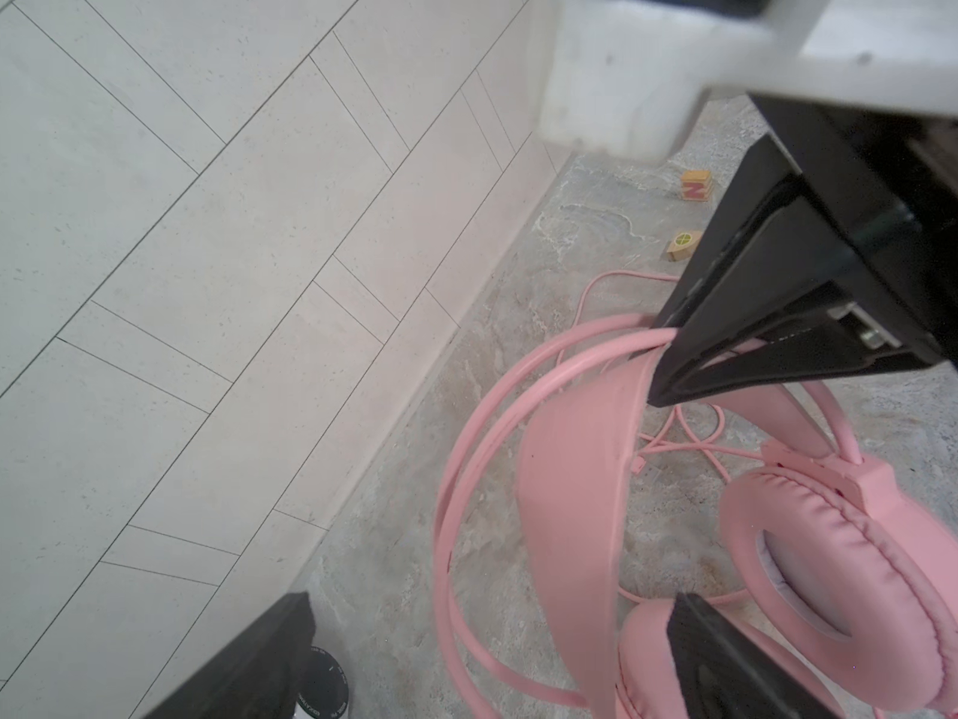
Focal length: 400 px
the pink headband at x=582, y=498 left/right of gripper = right
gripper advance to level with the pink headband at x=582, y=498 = 0.044 m
